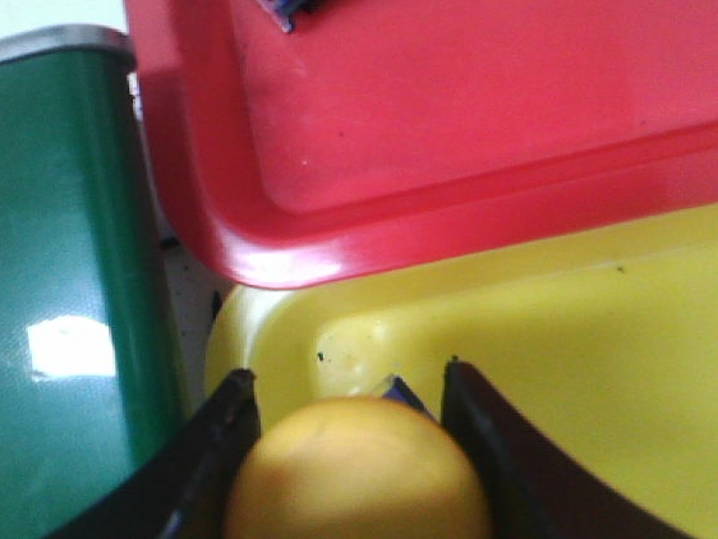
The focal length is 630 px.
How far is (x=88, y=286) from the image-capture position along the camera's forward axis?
0.14 meters

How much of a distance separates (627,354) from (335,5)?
141mm

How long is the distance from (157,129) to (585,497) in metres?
0.14

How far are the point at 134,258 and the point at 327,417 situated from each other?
0.07 m

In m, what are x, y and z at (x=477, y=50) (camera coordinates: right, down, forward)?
(0.037, -0.068, 0.195)

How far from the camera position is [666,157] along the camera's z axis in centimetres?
16.1

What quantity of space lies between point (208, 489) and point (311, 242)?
0.314 ft

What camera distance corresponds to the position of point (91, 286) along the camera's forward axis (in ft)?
0.44

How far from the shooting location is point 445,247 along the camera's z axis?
16.4 centimetres

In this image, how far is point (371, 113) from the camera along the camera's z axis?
0.645ft

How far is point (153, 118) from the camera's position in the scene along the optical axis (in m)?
0.17

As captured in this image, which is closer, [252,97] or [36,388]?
[36,388]

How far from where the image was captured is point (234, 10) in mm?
203

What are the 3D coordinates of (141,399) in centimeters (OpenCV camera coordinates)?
(-4.6, 2.7, 13.5)

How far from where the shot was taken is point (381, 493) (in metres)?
0.09

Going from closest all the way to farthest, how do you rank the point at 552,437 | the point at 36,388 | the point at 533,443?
the point at 533,443
the point at 36,388
the point at 552,437

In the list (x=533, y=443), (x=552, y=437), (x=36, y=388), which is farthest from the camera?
(x=552, y=437)

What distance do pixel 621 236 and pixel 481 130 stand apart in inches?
2.04

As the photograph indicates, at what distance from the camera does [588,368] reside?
0.19 metres

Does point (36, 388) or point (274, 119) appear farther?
point (274, 119)

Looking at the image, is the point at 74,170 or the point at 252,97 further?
the point at 252,97

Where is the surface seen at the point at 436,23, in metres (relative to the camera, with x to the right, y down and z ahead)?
(0.024, -0.078, 0.197)

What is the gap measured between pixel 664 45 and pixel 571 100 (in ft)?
0.10
